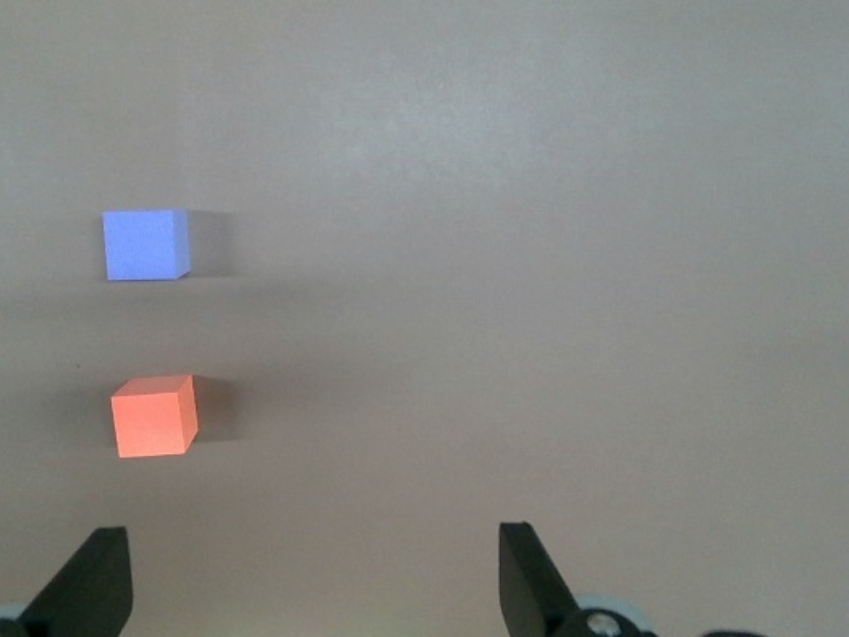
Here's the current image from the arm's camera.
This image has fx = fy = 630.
Ranking the objects by how close they appear to the image's bottom edge, closest first, does the orange block located at <152, 409> rank above the small light sky-blue matte cube located at <146, 241>?
[A] yes [B] no
Answer: A
If you kept only the pixel columns with index below width / 2, would the small light sky-blue matte cube located at <146, 241> still be visible?
[A] no [B] yes
Answer: B
